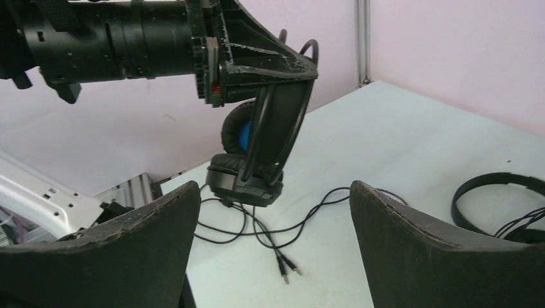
Give the 3D coordinates of the earcup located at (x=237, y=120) relative to the camera origin, in millimeters, with the axis convention x right, y down, z forward.
(-50, -45, 368)
Could you work out the 3D offset from the gripper's fingertips to the bulkier black headset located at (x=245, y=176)? Three numbers please, in millimeters, along the camera axes: x right, y down, z forward.
(-28, 4, 116)
